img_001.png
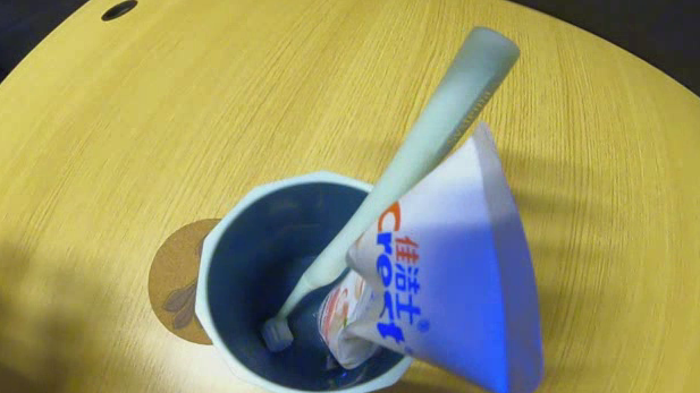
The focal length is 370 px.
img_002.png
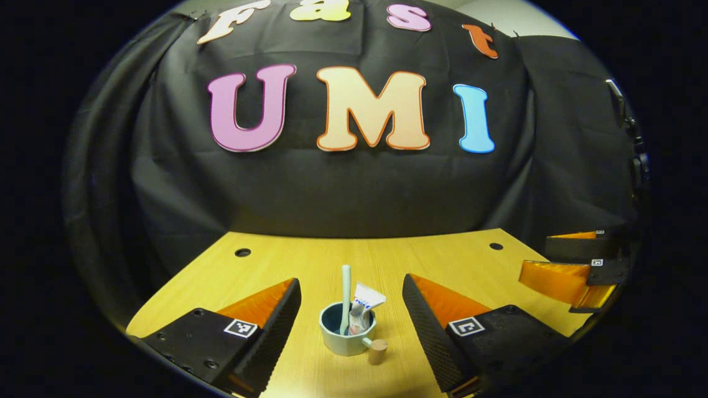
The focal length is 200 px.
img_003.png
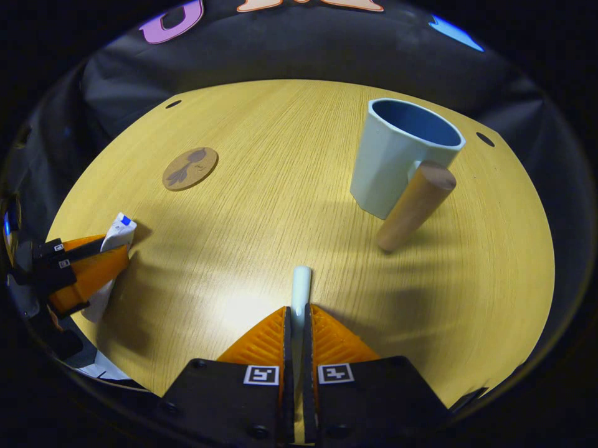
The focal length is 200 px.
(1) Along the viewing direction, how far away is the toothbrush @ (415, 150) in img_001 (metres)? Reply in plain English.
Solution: The photo places the toothbrush @ (415, 150) in img_001 at a depth of 0.09 metres.
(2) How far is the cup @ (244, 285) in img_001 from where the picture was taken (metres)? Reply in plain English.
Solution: From the lens, the cup @ (244, 285) in img_001 is about 0.14 metres away.
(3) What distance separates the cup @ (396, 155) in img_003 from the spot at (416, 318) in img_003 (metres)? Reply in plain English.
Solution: The real-world distance between the cup @ (396, 155) in img_003 and the spot at (416, 318) in img_003 is approximately 0.14 metres.
